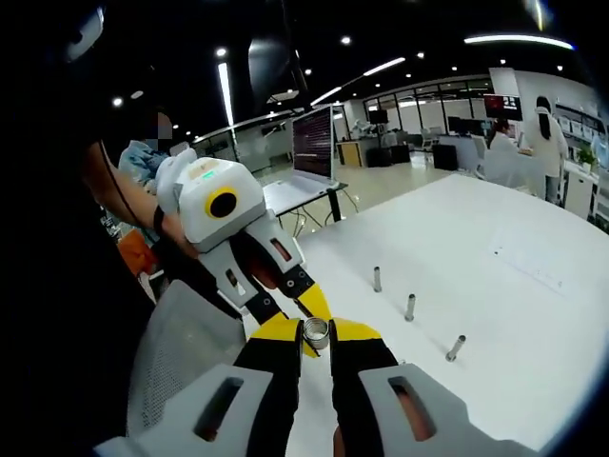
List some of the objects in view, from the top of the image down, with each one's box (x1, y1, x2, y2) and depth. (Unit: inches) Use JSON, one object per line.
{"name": "laptop", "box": [264, 107, 339, 214], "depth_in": 26.8}
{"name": "black monitor", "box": [292, 107, 334, 180], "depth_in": 24.1}
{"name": "black monitor", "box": [369, 109, 388, 125], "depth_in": 176.3}
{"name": "black monitor", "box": [447, 116, 464, 133], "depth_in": 141.0}
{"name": "gray mesh chair", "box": [422, 128, 434, 151], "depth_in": 171.7}
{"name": "metal bolt", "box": [404, 293, 416, 322], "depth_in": 11.3}
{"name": "metal bolt", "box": [445, 335, 466, 362], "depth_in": 7.8}

